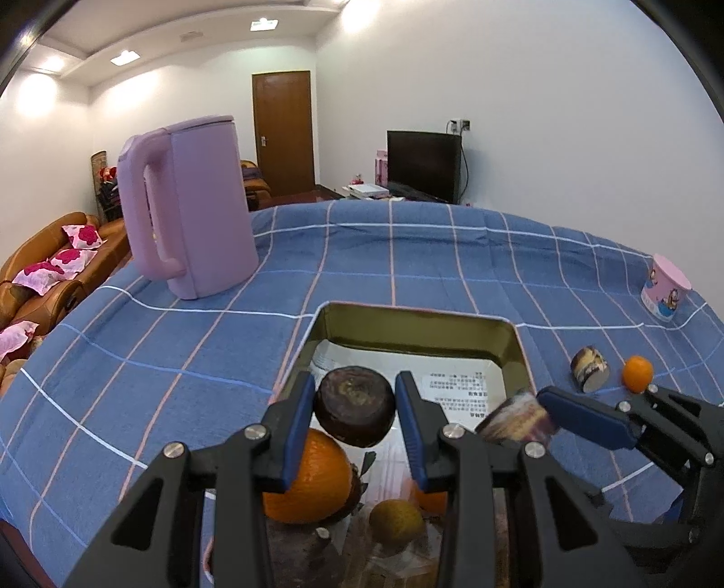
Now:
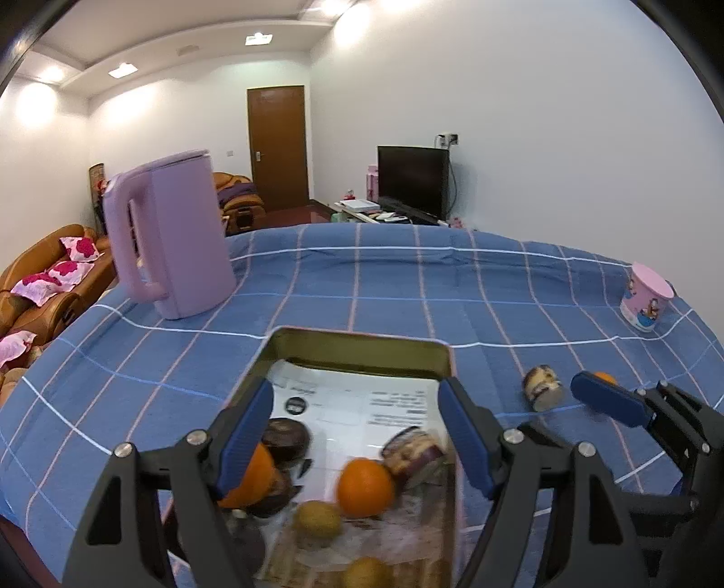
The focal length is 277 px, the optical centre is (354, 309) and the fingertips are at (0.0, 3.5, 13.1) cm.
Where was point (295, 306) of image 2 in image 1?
[329, 284]
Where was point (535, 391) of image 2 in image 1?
[586, 371]
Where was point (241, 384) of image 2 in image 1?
[293, 365]
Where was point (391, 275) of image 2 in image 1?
[426, 254]
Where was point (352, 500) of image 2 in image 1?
[427, 495]
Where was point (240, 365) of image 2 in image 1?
[274, 348]
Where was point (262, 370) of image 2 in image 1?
[309, 351]
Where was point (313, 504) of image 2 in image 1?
[389, 503]
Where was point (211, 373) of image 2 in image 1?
[242, 358]
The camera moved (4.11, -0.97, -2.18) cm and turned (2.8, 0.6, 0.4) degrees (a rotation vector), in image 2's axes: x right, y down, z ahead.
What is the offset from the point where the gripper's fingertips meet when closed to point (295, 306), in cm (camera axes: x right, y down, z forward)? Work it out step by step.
Same point in image 1: (329, 284)
Lens distortion: small
Corrected for the turn = (329, 284) rotated by (-2.8, -0.6, -0.4) degrees = (326, 298)
Shift in x = 326 - 295 = 31 px
Pixels from centre = 326 - 354 = -28 px
Depth = (focal length * move right - pixels from centre * move ahead) / shift = (277 * 4.11 - (-28) * (-2.18)) / 31 = (1138.47 - 61.04) / 31 = 1077.43 / 31 = 34.8 cm
Right of the camera = (x - centre x) * depth / focal length = (295 - 354) * 34.8 / 277 = -7.4 cm
Down from the camera = (y - centre y) * depth / focal length = (306 - 309) * 34.8 / 277 = -0.4 cm
From the fingertips = (right, down, depth) - fingertips = (-7.4, -0.4, 34.8) - (0.0, 3.5, 13.1) = (-7.4, -3.9, 21.7) cm
Would closing now pinch that exact spot? no
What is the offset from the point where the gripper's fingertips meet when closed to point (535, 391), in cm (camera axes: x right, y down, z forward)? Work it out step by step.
Same point in image 1: (586, 371)
Lens distortion: too large to triangulate
Depth by eye: about 19.0 cm
Right of the camera: about 15.3 cm
Down from the camera: about 6.9 cm
From the fingertips = (right, down, depth) - fingertips = (15.3, 6.9, 19.0) - (0.0, 3.5, 13.1) = (15.3, 3.4, 5.9) cm
Would closing now pinch that exact spot? no
